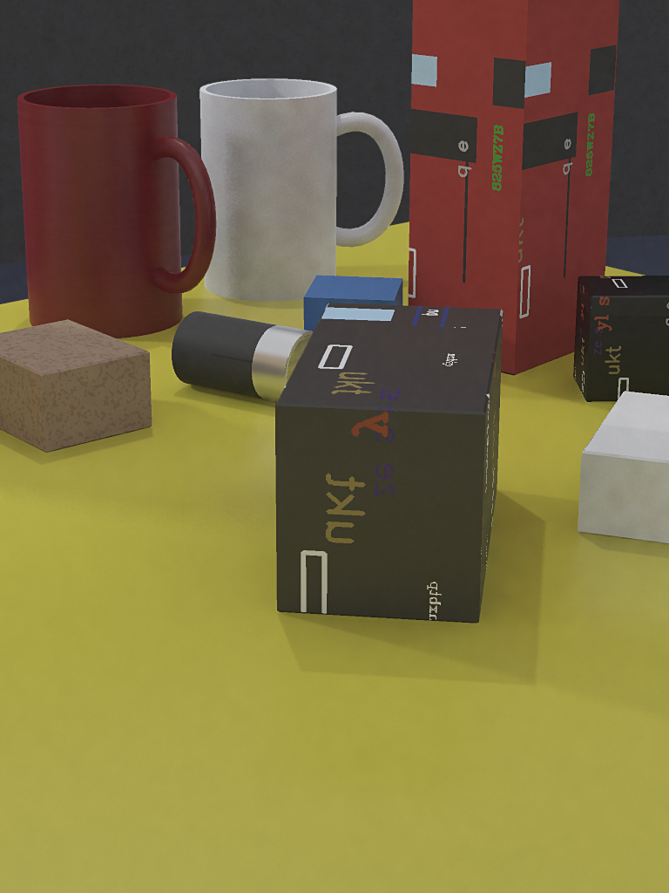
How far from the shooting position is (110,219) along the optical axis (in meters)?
0.874

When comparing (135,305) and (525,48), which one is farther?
(135,305)

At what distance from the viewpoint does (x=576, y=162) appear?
838mm

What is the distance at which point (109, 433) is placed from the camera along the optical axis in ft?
2.477

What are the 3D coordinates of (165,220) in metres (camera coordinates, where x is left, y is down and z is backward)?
(0.083, -0.110, -0.893)

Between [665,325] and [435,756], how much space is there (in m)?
0.337

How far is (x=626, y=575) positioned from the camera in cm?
62.4

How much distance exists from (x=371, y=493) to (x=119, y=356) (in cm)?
20.7

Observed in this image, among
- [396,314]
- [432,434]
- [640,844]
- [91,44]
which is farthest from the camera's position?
[91,44]

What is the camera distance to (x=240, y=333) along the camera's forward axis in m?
0.794

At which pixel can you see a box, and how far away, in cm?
(71,385), 73.7 cm

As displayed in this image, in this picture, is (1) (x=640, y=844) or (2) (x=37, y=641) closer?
(1) (x=640, y=844)

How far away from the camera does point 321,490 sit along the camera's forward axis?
578 millimetres

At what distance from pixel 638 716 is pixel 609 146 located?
39.7 centimetres

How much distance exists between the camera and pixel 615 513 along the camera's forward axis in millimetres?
652

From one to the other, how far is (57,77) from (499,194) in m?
2.783

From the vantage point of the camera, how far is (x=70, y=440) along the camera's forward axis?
744 millimetres

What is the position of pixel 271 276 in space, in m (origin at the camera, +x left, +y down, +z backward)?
(0.033, -0.089, -0.957)
